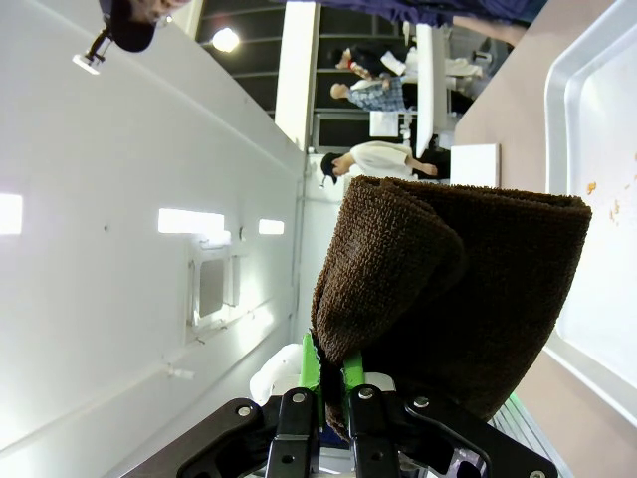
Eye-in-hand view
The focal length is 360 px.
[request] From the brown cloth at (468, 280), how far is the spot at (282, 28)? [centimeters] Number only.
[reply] 685.5
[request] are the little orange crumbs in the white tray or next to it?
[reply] in
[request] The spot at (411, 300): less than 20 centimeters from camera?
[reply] Yes
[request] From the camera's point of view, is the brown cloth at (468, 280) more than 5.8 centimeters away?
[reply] Yes
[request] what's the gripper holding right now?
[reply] it's holding a dark brown cloth.
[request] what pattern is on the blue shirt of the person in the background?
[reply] it has a checked plaid pattern.
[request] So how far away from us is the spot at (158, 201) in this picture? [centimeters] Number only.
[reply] 238.7
